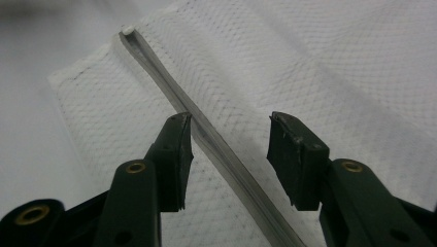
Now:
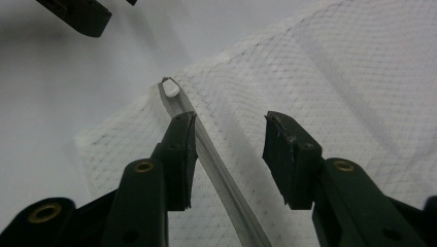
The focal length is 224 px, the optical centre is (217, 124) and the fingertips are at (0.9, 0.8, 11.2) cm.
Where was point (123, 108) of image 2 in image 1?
[89, 53]
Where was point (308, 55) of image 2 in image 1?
out of view
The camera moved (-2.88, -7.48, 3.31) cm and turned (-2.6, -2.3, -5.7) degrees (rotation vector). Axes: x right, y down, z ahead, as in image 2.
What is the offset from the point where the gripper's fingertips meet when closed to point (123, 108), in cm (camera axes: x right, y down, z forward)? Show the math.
Match in image 1: (89, 53)
Lens distortion: small
Without the rotation = (89, 53) rotated by (2.6, 2.3, 5.7) degrees = (107, 31)
Disparity in y = 31 - 108 = -77 px
Pixels from centre = 31 - 124 = -93 px
Depth = (focal length * move down - pixels from centre * move ahead) / disparity = (224 * (-7.48) - (-93) * 3.31) / (-77) = (-1675.52 - (-307.83)) / (-77) = -1367.69 / (-77) = 17.8 cm
Right of the camera = (x - centre x) * depth / focal length = (123 - 217) * 17.8 / 224 = -7.5 cm
Down from the camera = (y - centre y) * depth / focal length = (108 - 124) * 17.8 / 224 = -1.3 cm
From the fingertips = (right, down, depth) - fingertips = (-7.5, -1.3, 17.8) - (0.9, 0.8, 11.2) = (-8.4, -2.1, 6.6) cm
Would the fingertips close on that exact spot? no
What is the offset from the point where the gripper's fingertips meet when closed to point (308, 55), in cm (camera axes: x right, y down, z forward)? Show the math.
Match in image 1: out of view, so can't triangulate
Estimated depth: about 17.2 cm
Right of the camera = (x - centre x) * depth / focal length = (308 - 217) * 17.2 / 224 = 7.0 cm
Down from the camera = (y - centre y) * depth / focal length = (55 - 124) * 17.2 / 224 = -5.3 cm
From the fingertips = (right, down, depth) - fingertips = (7.0, -5.3, 17.2) - (0.9, 0.8, 11.2) = (6.1, -6.1, 6.0) cm
Would the fingertips close on that exact spot? no
